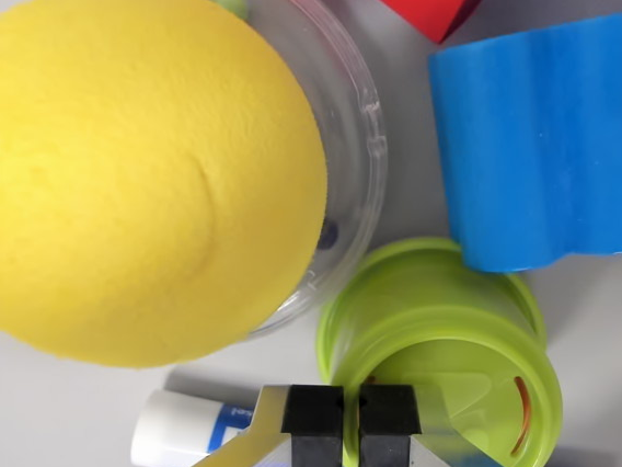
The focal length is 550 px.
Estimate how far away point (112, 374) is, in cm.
15.1
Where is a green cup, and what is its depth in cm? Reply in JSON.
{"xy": [438, 341], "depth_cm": 10.6}
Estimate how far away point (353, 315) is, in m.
0.117
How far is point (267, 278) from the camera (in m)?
0.086
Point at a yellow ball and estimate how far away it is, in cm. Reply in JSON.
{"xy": [141, 177], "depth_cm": 7.2}
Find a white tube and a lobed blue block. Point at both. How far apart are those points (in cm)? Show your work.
White tube: pixel (179, 429), depth ≈ 12.9 cm
Lobed blue block: pixel (552, 138), depth ≈ 9.7 cm
Offset in the image plane ≈ 9.6 cm
Depth offset = 12.9 - 9.7 = 3.2 cm
Distance = √(offset in the image plane² + depth offset²) = √(9.6² + 3.2²) = 10.1 cm
